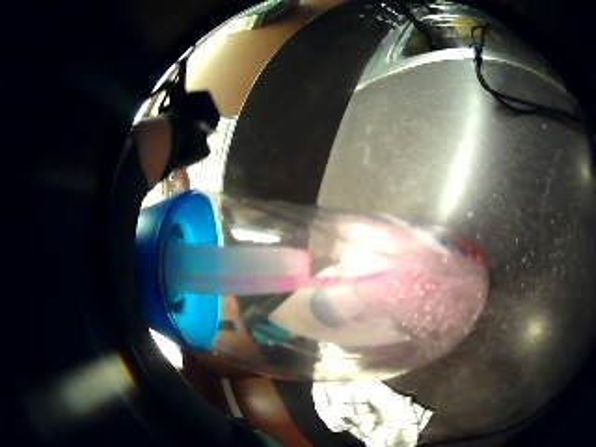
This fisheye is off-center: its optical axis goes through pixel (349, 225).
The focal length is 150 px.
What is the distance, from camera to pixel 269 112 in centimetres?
19.4

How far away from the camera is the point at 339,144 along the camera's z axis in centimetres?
27.3

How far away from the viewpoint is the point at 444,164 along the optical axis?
122 millimetres

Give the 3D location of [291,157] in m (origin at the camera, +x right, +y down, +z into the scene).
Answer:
(-0.109, -0.128, 0.256)

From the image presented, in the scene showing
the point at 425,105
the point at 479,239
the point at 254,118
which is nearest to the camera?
the point at 479,239

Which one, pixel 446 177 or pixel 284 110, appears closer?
pixel 446 177

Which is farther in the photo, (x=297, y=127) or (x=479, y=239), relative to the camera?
(x=297, y=127)

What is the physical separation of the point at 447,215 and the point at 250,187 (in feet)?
1.009

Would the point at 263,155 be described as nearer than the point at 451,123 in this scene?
No

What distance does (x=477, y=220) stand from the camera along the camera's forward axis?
97mm

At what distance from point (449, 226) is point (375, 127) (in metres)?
0.178

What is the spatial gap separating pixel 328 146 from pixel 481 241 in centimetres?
29.2

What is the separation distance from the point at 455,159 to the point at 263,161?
288mm

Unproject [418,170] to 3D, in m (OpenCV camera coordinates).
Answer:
(0.074, -0.059, 0.147)

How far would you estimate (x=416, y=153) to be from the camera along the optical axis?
0.147 m

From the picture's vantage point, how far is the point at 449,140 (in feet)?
0.376

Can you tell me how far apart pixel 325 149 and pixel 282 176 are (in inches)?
3.87

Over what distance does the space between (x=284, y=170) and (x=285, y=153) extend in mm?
32

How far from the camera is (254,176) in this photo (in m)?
0.237

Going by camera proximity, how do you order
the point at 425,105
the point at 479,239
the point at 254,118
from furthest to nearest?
the point at 254,118, the point at 425,105, the point at 479,239

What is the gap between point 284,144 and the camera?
0.777ft

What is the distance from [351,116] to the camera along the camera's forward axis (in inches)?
9.88

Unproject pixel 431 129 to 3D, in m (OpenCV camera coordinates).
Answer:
(0.089, -0.105, 0.130)
